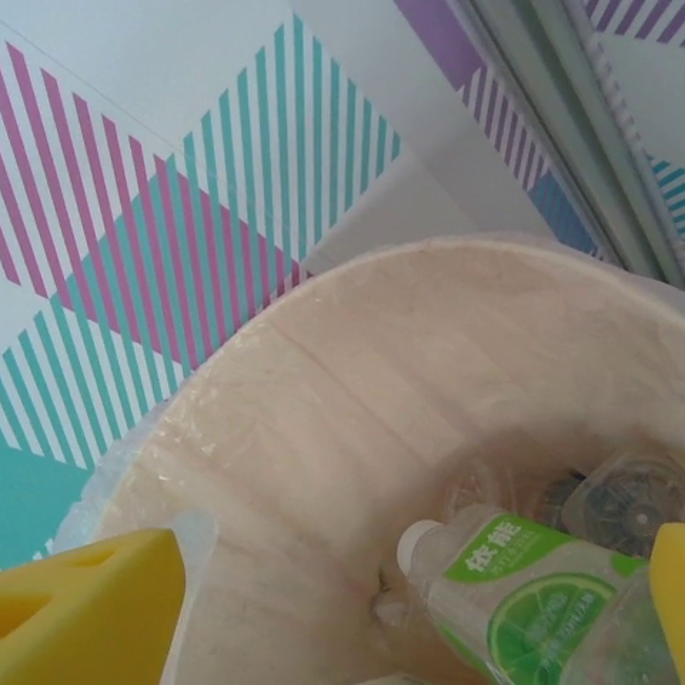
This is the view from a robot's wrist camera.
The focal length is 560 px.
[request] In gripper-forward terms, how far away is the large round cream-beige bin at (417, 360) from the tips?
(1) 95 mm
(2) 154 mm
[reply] (2) 154 mm
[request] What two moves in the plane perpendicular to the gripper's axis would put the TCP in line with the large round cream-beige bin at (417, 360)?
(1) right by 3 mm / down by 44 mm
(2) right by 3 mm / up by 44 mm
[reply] (1) right by 3 mm / down by 44 mm
